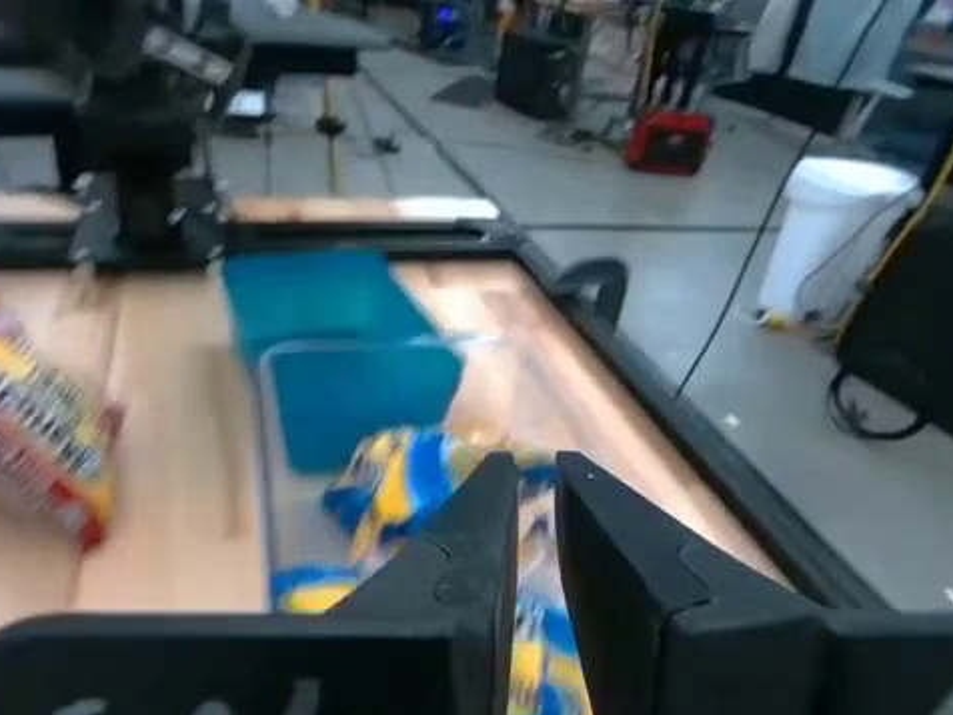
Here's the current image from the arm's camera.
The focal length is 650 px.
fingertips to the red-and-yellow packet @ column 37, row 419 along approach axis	0.19 m.
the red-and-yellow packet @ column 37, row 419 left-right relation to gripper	Left.
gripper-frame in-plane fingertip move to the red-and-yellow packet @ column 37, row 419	0.23 m to the left / 0.08 m down.
